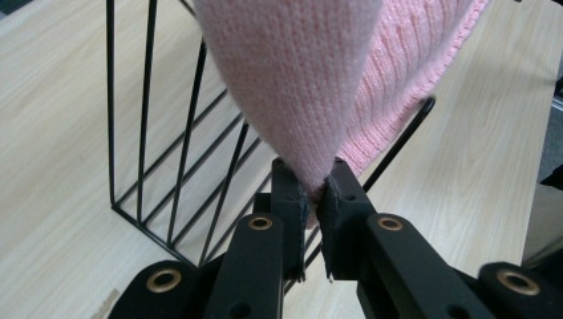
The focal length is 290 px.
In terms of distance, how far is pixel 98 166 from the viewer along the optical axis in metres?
0.266

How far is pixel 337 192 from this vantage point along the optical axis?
83 millimetres

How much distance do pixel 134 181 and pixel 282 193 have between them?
22.3 centimetres

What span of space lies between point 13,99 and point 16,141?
0.052 m

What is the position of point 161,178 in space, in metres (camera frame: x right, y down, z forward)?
(-0.110, 0.018, 0.266)

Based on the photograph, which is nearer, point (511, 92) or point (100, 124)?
point (100, 124)

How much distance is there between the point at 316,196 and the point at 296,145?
21 mm

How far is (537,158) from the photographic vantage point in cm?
31.4

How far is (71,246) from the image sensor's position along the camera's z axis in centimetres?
23.4

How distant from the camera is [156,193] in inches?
10.23

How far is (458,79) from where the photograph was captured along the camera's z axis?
35.6 cm

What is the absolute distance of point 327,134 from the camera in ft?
0.256

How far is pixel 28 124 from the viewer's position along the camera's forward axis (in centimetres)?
27.8

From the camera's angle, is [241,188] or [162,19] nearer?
[241,188]

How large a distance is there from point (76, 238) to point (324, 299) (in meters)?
0.212

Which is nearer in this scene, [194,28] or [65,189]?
[65,189]

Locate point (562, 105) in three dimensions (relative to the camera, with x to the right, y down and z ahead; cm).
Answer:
(118.3, -22.3, 119.9)
